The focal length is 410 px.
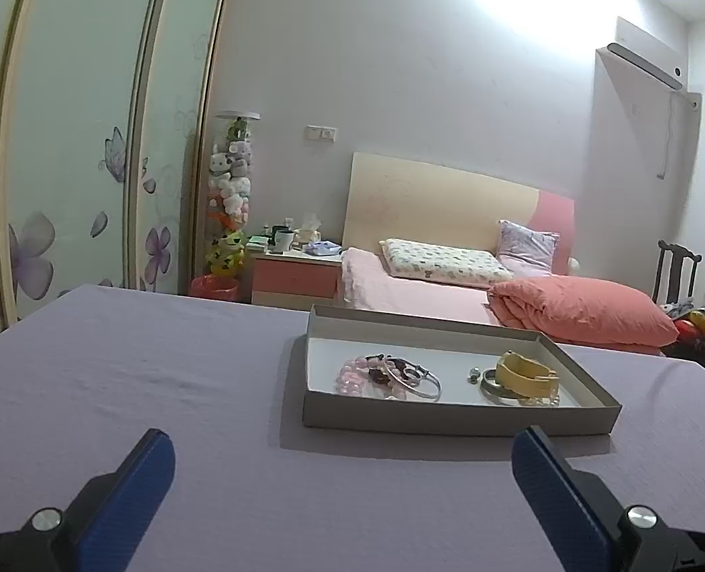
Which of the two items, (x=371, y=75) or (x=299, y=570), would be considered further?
(x=371, y=75)

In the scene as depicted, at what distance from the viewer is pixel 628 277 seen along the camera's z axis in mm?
2625

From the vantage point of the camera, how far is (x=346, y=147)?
227.8 cm

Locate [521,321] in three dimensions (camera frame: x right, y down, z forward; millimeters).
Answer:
(653, 128, 1490)

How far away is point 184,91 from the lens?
1.783 meters

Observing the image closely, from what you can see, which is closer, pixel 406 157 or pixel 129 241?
pixel 129 241

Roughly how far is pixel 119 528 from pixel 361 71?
2471 millimetres

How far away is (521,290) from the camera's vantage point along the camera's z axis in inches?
59.56

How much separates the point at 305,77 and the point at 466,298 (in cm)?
152.0

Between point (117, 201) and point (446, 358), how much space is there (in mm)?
1366

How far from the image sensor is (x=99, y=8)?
85.7 centimetres

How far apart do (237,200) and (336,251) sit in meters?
0.601

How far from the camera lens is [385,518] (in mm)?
236

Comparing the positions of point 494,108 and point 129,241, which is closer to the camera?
point 129,241

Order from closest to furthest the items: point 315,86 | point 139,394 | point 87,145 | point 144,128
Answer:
point 139,394 < point 87,145 < point 144,128 < point 315,86

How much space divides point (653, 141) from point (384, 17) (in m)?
2.161

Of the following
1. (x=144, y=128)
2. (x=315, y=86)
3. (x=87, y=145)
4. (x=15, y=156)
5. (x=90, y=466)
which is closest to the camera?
(x=90, y=466)

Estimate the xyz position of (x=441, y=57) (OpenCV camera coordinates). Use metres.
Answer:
(0.534, -1.390, 2.163)

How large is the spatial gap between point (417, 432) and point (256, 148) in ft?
7.224

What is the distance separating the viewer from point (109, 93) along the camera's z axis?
109.6cm

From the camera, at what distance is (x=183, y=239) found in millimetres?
2173

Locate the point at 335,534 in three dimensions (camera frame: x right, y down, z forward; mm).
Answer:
(-10, 151, 216)

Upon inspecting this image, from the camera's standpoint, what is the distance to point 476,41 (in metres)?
2.139
